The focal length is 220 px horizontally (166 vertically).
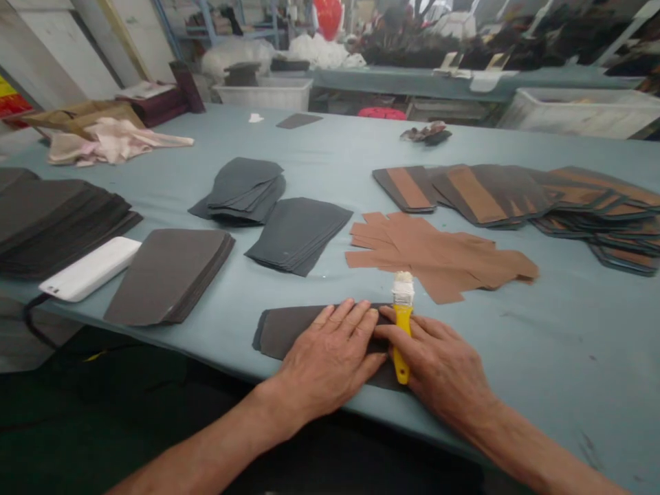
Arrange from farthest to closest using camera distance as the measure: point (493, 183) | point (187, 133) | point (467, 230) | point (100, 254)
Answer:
point (187, 133)
point (493, 183)
point (467, 230)
point (100, 254)

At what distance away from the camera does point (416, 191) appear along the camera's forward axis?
557mm

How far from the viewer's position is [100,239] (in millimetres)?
365

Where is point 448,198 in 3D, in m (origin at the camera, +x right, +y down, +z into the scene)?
(0.269, -0.149, 0.544)

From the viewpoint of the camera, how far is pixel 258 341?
28.2cm

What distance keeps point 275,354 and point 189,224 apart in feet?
1.181

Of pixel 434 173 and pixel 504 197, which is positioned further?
pixel 434 173

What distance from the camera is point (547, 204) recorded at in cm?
51.8

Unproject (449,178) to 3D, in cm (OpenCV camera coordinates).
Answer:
(29.0, -22.5, 58.1)

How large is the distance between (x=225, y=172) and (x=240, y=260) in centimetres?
28.9

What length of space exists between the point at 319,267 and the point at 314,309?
0.317 ft

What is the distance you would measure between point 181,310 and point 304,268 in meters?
0.199

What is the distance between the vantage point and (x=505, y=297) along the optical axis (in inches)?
14.65

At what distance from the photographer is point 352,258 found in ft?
1.315

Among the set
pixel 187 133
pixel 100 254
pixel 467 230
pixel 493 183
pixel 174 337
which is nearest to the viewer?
pixel 174 337

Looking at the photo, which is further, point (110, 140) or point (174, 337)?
point (110, 140)

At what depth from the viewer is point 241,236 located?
1.388 feet

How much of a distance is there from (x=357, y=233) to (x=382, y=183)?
9.45 inches

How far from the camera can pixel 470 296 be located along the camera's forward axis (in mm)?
369

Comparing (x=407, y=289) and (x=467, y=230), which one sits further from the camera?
(x=467, y=230)

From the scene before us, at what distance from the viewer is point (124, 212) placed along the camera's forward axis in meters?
0.393

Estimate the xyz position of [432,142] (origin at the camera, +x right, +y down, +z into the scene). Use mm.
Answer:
(343, -478, 802)

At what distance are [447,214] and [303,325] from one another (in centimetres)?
43.6
